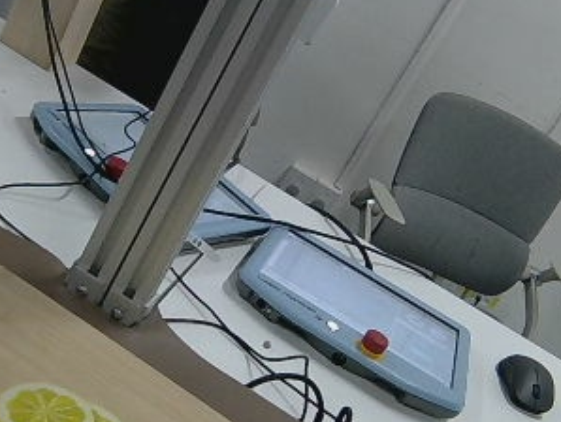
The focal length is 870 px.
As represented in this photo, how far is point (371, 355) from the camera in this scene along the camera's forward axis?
3.234ft

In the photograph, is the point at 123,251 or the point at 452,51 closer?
the point at 123,251

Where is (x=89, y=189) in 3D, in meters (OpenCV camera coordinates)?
(-0.232, -0.026, 1.044)

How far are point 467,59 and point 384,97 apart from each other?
0.25 metres

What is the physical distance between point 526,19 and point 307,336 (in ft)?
5.40

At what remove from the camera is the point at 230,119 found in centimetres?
59.4

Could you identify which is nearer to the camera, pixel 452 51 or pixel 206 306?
pixel 206 306

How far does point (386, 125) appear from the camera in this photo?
254.6 cm

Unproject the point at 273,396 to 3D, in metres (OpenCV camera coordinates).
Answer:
(-0.007, 0.184, 0.865)

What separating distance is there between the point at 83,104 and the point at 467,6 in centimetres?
148.7

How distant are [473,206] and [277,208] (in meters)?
1.03

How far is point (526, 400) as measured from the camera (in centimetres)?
113.5

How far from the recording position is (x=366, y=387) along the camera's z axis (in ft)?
3.24

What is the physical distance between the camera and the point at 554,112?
96.01 inches

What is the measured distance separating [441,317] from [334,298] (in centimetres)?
17.7

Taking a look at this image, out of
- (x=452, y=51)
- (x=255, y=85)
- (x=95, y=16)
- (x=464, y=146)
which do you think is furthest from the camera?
(x=452, y=51)

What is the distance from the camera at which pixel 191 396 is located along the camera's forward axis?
0.61 m

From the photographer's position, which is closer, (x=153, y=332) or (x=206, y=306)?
(x=153, y=332)

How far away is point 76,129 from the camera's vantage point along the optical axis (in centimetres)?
110.1

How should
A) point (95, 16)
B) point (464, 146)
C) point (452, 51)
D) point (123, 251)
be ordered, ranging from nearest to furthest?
point (123, 251) → point (95, 16) → point (464, 146) → point (452, 51)

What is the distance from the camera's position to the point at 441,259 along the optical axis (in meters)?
2.13

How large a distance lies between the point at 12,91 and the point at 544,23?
1.63 meters

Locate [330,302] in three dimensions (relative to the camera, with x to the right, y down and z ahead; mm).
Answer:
(59, 110, 1054)
